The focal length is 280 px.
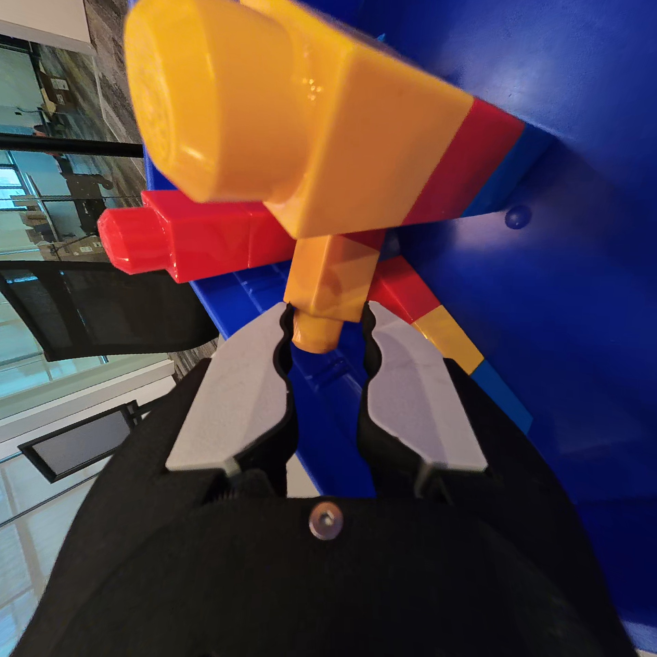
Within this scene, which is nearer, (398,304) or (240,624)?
(240,624)

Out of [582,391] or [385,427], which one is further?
[582,391]

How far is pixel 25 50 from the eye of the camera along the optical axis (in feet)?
11.252

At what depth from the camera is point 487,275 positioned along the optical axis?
0.457 feet

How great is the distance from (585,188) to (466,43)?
0.079 meters

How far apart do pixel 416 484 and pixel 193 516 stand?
47 mm

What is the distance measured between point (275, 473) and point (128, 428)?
1.419m

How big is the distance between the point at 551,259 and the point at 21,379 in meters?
5.571

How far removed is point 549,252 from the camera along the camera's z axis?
0.391 ft

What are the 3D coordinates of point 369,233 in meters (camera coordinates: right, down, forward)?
(0.019, -0.043, 0.125)

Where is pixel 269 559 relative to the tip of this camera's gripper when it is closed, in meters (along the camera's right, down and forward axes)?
(-0.009, 0.048, -0.098)

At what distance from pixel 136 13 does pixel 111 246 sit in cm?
9.8

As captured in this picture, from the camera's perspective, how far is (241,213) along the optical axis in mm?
133

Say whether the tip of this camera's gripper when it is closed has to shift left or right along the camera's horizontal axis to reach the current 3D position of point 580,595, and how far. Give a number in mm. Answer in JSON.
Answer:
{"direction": "right", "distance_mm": 40}

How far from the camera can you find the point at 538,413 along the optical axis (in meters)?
0.143

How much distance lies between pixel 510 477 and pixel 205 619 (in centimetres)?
6.1

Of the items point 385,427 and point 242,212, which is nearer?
point 385,427

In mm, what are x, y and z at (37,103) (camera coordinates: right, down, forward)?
(-3940, -3047, 3727)

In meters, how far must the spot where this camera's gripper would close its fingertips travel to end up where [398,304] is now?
0.036

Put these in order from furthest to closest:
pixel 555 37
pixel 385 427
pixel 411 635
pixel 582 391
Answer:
pixel 582 391
pixel 555 37
pixel 385 427
pixel 411 635

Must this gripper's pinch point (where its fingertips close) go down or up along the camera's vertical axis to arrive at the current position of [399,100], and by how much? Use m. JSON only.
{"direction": "up", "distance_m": 0.029}

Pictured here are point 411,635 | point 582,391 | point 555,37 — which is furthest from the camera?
point 582,391

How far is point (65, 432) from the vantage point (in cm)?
100.9

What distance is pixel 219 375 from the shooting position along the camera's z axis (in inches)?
3.34

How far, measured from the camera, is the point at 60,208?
387.4 cm

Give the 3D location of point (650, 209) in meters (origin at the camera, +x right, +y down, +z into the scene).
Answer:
(0.112, -0.041, 0.096)

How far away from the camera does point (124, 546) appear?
0.160 ft
